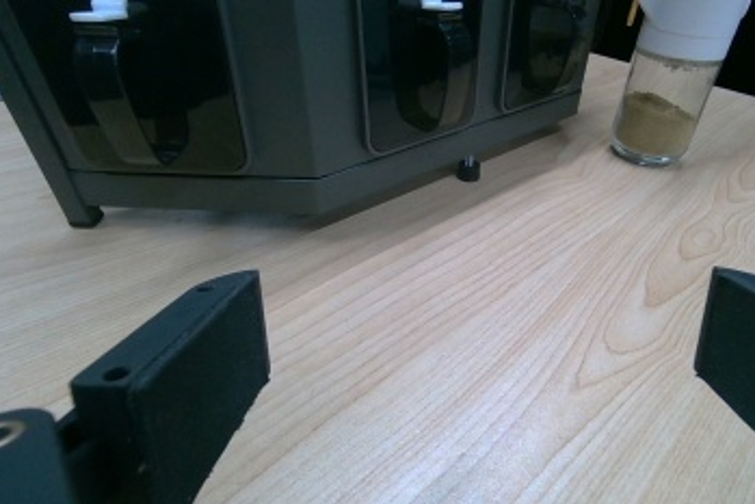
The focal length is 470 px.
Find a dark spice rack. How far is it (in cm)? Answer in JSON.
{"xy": [297, 98], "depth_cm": 21.3}
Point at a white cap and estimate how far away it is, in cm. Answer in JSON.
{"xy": [693, 24], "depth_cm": 31.3}
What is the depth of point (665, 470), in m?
0.167
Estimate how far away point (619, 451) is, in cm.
17.2
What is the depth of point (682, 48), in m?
0.325
